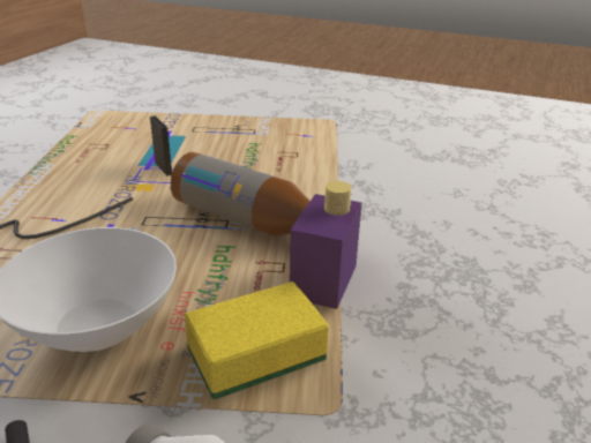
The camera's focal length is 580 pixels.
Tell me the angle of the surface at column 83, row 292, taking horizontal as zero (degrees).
45 degrees

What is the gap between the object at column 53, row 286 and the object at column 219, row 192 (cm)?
11.8 cm

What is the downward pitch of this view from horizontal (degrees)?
31 degrees

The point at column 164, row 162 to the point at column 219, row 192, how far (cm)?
15.3 cm

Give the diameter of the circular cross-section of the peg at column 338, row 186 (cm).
2.4 cm

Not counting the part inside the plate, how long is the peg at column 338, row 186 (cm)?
2.3 cm

